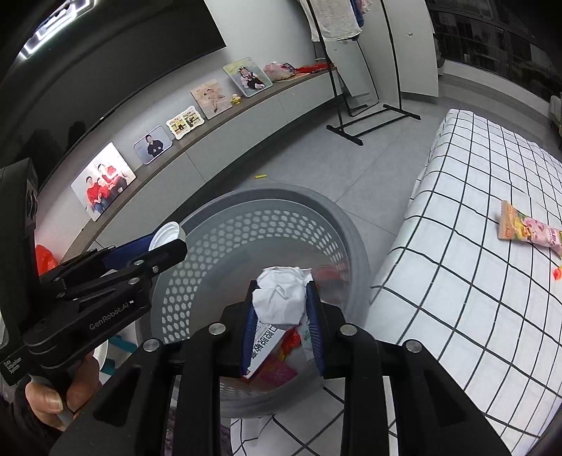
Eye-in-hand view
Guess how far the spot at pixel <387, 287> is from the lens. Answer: Estimated at 6.5 inches.
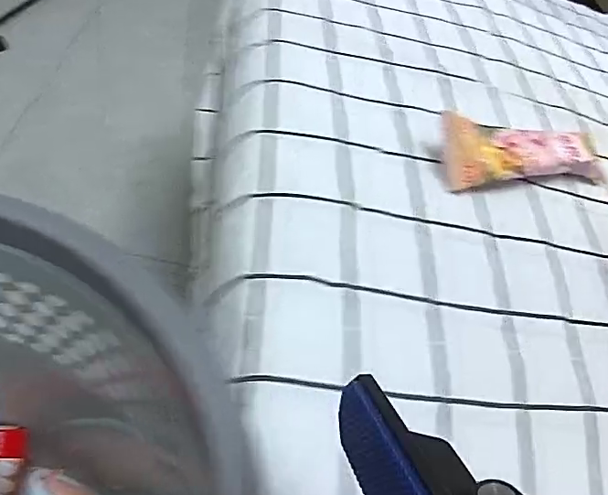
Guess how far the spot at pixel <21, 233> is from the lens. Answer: Estimated at 7.7 inches.
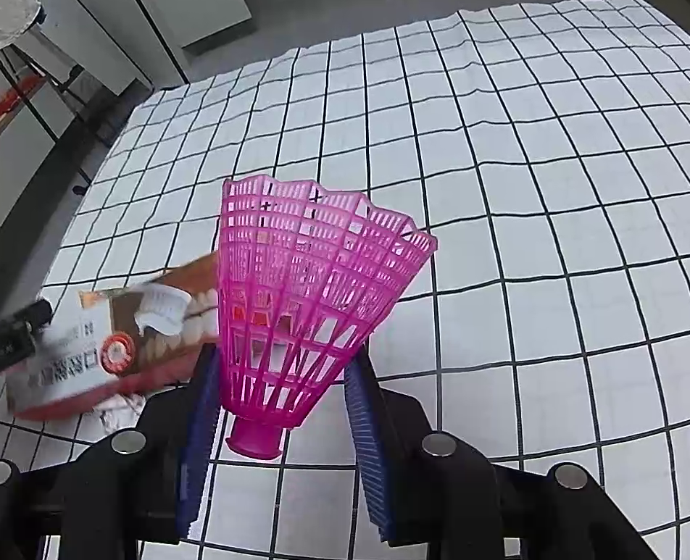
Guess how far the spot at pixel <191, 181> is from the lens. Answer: Estimated at 14.9 inches.
